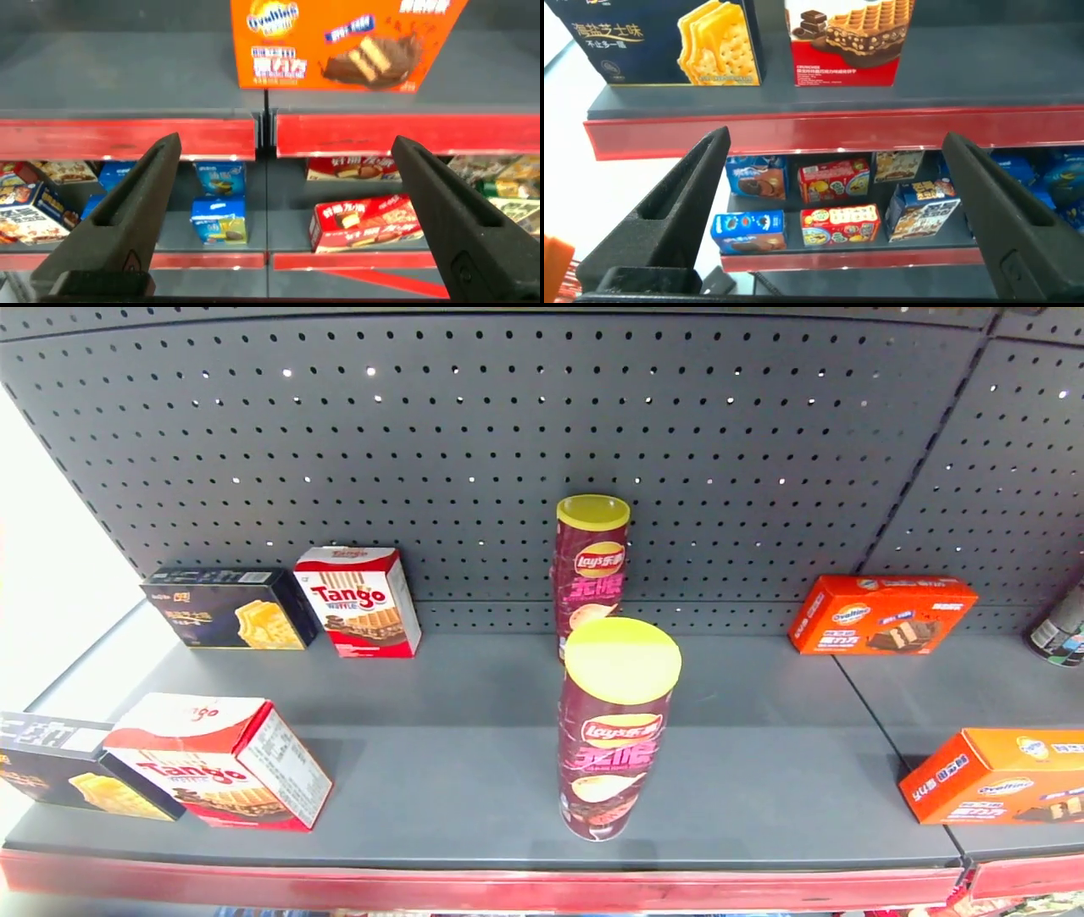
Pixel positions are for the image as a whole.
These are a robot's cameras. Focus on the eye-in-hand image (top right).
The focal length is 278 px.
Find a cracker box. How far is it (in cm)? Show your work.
Pixel: (670, 42)
Edges: (578, 42), (753, 42)
Size in pixels = 753 - 578 = 175 px
Actual size ≈ 15.7 cm
Depth = focal length × actual size / size in pixels = 278 × 15.7 / 175 = 24.9 cm
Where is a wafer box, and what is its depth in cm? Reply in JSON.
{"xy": [848, 42], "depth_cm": 23.0}
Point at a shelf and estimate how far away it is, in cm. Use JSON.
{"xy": [982, 63], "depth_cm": 29.2}
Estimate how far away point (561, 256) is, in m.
0.330
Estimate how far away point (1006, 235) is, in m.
0.081
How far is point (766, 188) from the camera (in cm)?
61.7
